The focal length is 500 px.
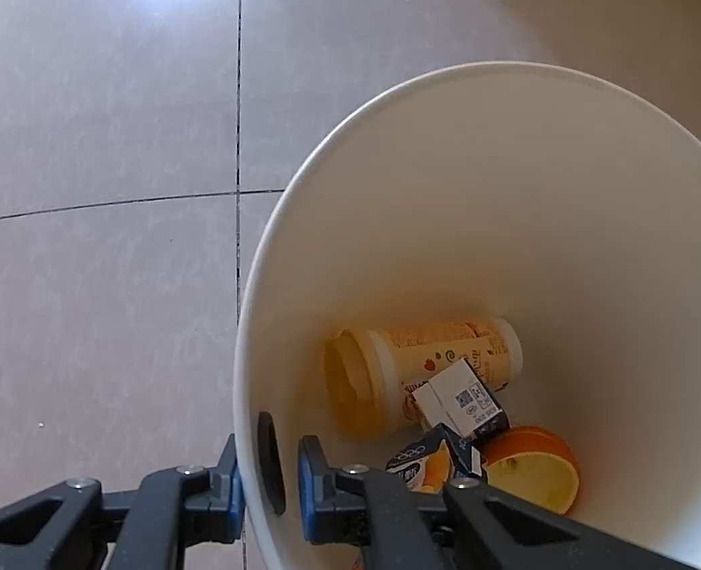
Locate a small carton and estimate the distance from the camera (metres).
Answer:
[461,406], 0.283 metres

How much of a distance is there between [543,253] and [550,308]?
0.050 m

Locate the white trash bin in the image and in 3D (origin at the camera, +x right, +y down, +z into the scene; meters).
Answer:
[585,212], at (0.117, -0.037, 0.229)

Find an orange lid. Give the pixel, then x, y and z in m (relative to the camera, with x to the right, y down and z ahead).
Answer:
[531,468], at (0.113, 0.108, 0.278)

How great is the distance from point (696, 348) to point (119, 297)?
1.366 ft

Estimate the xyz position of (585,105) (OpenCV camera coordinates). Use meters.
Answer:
(0.096, -0.072, 0.177)

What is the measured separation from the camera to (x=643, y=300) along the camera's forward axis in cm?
23.7

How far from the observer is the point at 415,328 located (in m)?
0.335

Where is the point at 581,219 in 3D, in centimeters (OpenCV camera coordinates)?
(11.7, -3.4, 23.4)

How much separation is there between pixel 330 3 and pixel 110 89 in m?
0.273

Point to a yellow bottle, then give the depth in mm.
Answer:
[417,361], 319 mm

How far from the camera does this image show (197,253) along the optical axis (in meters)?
0.415

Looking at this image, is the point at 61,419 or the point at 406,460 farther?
the point at 61,419

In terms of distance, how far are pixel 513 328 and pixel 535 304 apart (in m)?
0.039

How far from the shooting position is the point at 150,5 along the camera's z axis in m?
0.513

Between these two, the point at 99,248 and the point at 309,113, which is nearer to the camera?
the point at 99,248

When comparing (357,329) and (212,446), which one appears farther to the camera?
(212,446)

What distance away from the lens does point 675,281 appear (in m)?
0.212

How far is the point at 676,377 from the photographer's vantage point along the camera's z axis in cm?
22.3

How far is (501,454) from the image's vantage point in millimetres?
279

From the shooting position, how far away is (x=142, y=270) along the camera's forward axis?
1.328ft
